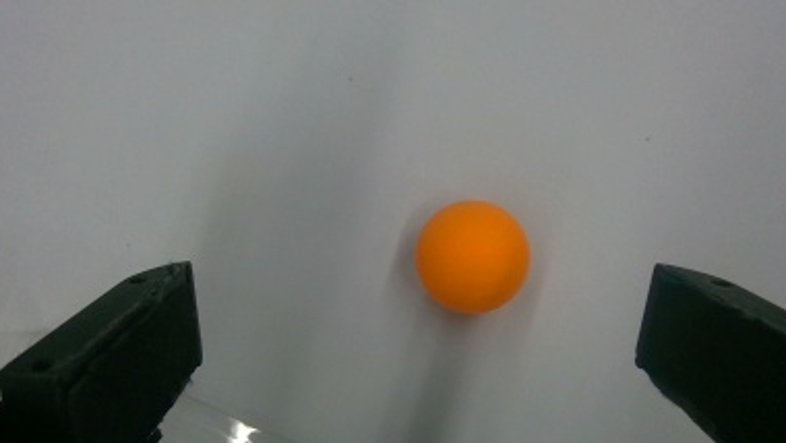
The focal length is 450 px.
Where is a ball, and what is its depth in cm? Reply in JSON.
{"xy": [472, 255], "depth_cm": 15.0}
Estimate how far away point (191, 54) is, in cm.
22.0
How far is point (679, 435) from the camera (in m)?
0.163
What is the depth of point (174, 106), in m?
0.216
